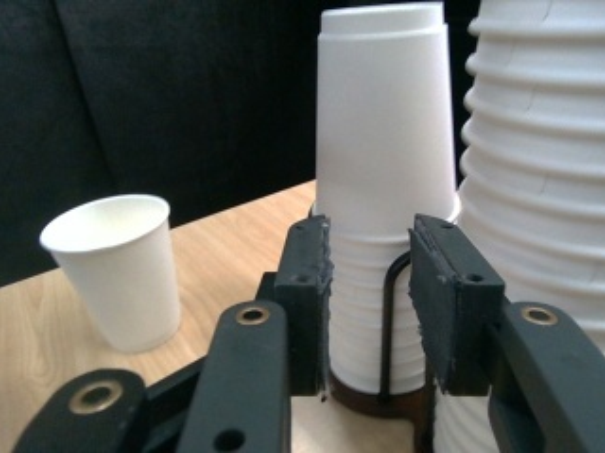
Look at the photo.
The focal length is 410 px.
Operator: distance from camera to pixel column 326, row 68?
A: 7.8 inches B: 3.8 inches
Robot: A
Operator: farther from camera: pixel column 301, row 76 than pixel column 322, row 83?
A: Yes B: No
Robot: A
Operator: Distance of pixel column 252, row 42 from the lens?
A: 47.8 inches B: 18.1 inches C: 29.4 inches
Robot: A
